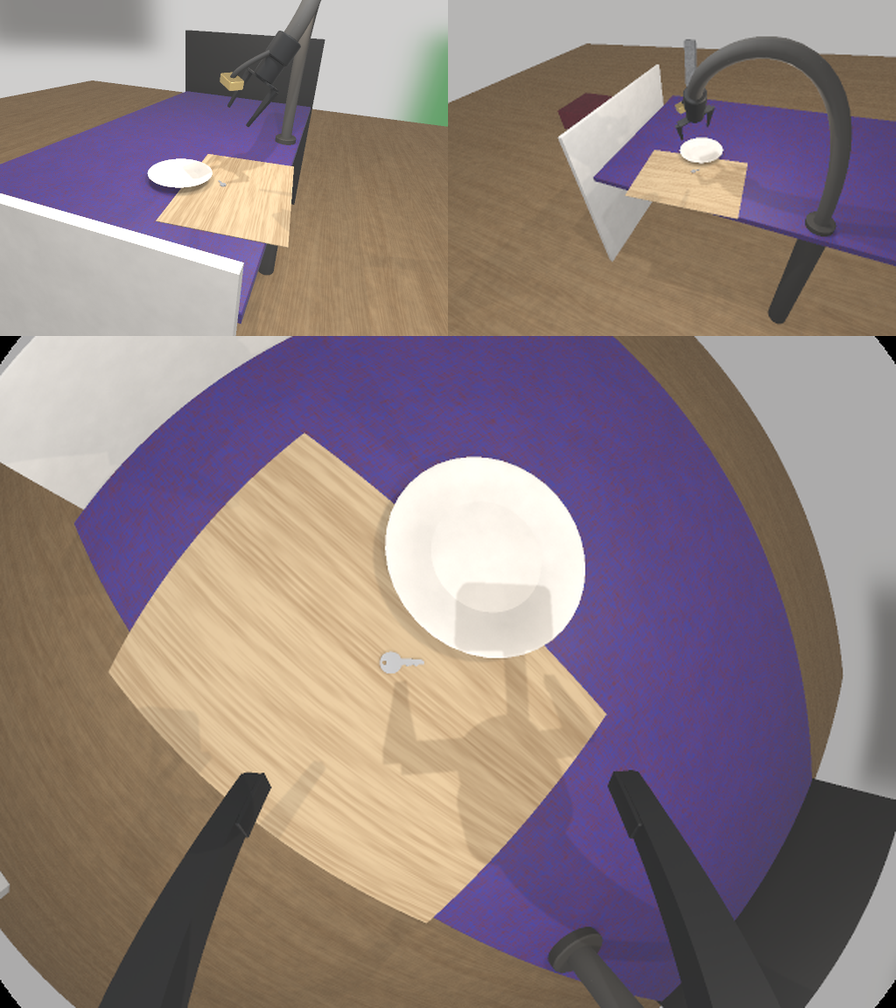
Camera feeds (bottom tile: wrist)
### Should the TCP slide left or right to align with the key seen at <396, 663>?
left

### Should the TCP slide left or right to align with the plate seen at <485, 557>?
right

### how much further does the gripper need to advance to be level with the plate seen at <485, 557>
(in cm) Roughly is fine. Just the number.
26

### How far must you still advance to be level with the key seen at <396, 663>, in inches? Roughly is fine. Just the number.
8

